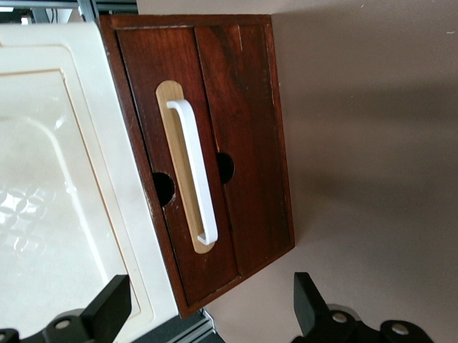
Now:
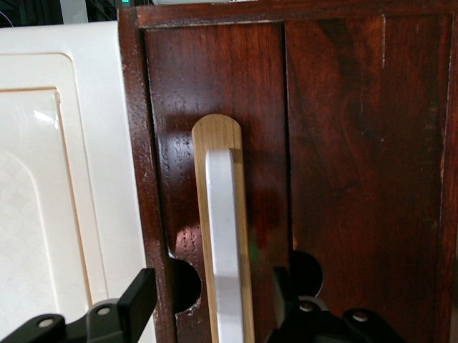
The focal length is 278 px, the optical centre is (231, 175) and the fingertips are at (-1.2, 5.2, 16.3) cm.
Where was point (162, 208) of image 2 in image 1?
[144, 142]
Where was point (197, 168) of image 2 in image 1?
[163, 113]
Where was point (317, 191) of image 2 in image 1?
[223, 118]
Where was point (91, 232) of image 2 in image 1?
[101, 166]
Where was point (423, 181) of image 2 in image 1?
[267, 107]
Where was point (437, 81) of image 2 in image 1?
[264, 57]
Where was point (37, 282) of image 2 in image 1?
[65, 211]
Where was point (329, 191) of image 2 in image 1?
[229, 117]
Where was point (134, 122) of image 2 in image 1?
[120, 89]
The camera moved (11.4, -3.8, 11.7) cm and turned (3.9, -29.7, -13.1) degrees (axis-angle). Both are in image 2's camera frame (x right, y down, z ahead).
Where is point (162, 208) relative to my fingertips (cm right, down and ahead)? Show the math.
In image 1: (144, 142)
Lens distortion: small
Without the rotation = (144, 142) rotated by (-3.9, 29.7, 13.1) degrees = (298, 160)
Disparity in x = 298 - 162 = 136 px
Pixels from centre = 298 - 231 = 67 px
Depth = (focal length × move right - pixels from centre × move ahead) / disparity = (278 × 11.4 - 67 × 11.7) / 136 = (3169.2 - 783.9) / 136 = 2385.3 / 136 = 17.5 cm
Right of the camera = (x - centre x) × depth / focal length = (162 - 231) × 17.5 / 278 = -4.3 cm
Down from the camera = (y - centre y) × depth / focal length = (208 - 175) × 17.5 / 278 = 2.1 cm
From the fingertips = (right, down, depth) - fingertips = (-4.3, 2.1, 17.5) - (-1.2, 5.2, 16.3) = (-3.1, -3.1, 1.2) cm
If I closed now, would that point be between the fingertips? no
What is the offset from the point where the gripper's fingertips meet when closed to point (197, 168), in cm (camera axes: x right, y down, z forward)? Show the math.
In image 1: (163, 113)
Lens distortion: small
Without the rotation = (163, 113) rotated by (-3.9, 29.7, 13.1) degrees = (323, 135)
Disparity in x = 323 - 197 = 126 px
Pixels from centre = 323 - 231 = 92 px
Depth = (focal length × move right - pixels from centre × move ahead) / disparity = (278 × 11.4 - 92 × 11.7) / 126 = (3169.2 - 1076.4) / 126 = 2092.8 / 126 = 16.6 cm
Right of the camera = (x - centre x) × depth / focal length = (197 - 231) × 16.6 / 278 = -2.0 cm
Down from the camera = (y - centre y) × depth / focal length = (168 - 175) × 16.6 / 278 = -0.4 cm
From the fingertips = (right, down, depth) - fingertips = (-2.0, -0.4, 16.6) - (-1.2, 5.2, 16.3) = (-0.8, -5.6, 0.3) cm
If I closed now, would that point be between the fingertips? no
